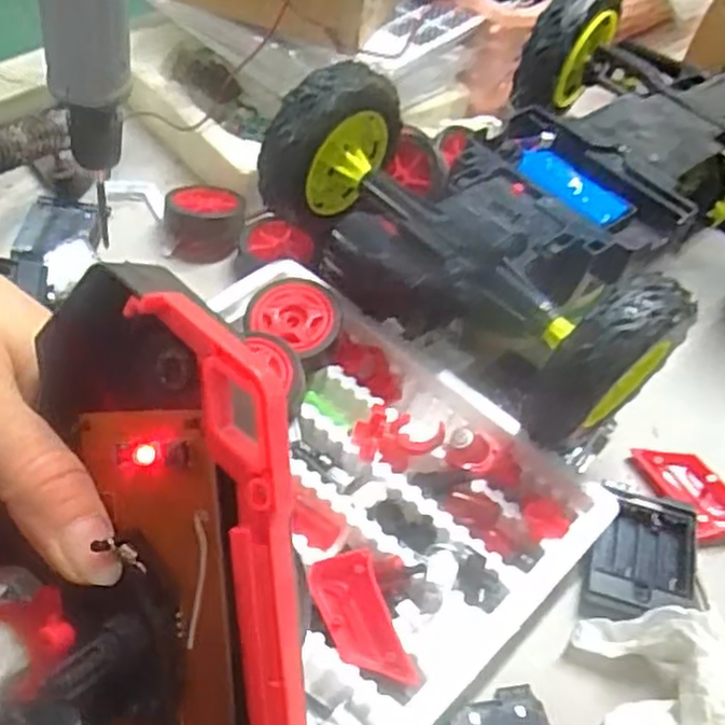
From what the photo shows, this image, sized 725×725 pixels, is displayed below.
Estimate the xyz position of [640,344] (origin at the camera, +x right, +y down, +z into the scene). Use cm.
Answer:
(11.8, -0.2, 36.2)

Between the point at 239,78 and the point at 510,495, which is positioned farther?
the point at 239,78

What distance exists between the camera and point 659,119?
0.575 metres

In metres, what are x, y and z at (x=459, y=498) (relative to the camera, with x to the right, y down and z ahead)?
(0.048, 0.077, 0.408)

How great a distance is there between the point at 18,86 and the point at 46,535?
56.5 cm

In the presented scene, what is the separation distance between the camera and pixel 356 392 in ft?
1.472

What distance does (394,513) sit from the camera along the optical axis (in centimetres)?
39.9

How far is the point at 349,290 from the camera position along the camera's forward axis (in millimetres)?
461

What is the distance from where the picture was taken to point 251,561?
0.497 feet

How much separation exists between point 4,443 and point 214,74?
0.557 metres

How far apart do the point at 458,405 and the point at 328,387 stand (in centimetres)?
7.6

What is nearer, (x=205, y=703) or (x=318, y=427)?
(x=205, y=703)

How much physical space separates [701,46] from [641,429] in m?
0.352

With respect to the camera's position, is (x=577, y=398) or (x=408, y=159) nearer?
(x=577, y=398)

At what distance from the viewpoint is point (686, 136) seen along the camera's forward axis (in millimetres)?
564

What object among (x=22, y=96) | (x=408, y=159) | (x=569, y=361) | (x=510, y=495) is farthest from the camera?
(x=22, y=96)

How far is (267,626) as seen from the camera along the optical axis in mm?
151

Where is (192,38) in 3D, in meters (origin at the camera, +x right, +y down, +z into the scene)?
(-0.149, -0.258, 0.667)

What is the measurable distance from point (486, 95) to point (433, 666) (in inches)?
20.18

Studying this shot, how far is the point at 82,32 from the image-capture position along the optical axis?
30.3 cm

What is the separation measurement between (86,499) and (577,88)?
59.0 centimetres

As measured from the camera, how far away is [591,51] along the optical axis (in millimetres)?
626

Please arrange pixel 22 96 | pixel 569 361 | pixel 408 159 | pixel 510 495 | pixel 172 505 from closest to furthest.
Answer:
1. pixel 172 505
2. pixel 569 361
3. pixel 510 495
4. pixel 408 159
5. pixel 22 96
